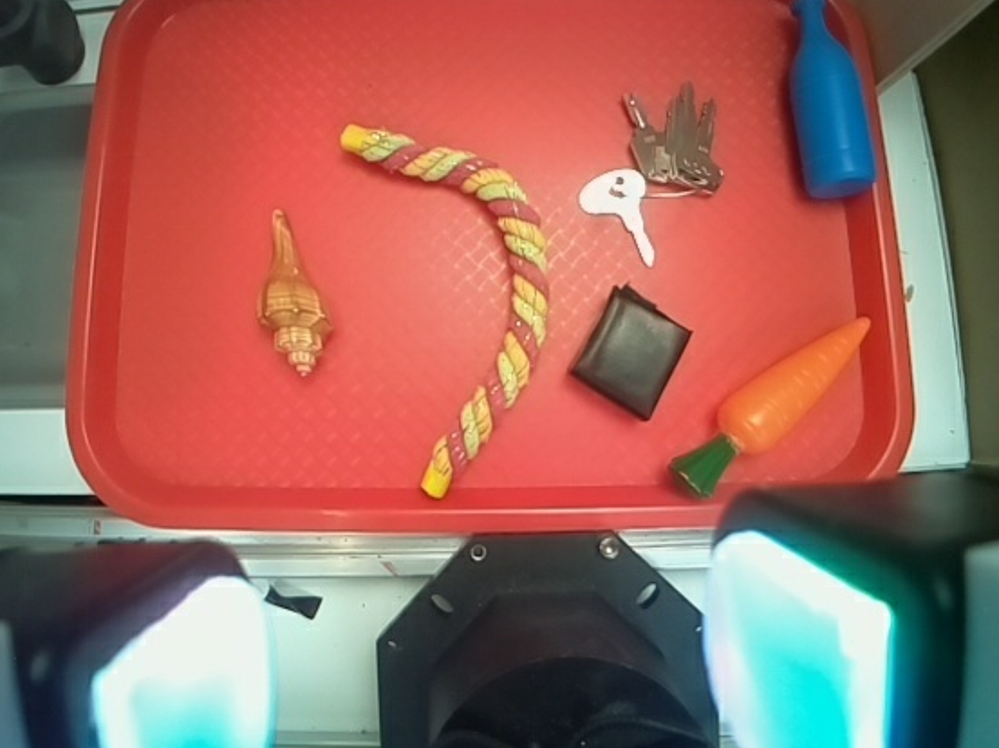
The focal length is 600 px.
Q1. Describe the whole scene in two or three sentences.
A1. Several objects are spread out on a tray with a textured surface, including a spiral shell, a twisted rope-like piece, a bunch of keys, a dark folded wallet-like item, a toy carrot and a bottle. Black gripper parts with bright glowing patches show at the bottom of the view. Around the tray are pale surfaces and metal rails.

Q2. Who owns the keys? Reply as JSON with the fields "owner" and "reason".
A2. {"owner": null, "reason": "The photo can't show who the keys belong to."}

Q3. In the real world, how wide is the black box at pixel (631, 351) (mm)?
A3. approximately 41 mm

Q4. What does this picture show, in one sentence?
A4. It shows a view from above of a tray holding an assortment of small objects, with dark robot gripper parts along the bottom edge.

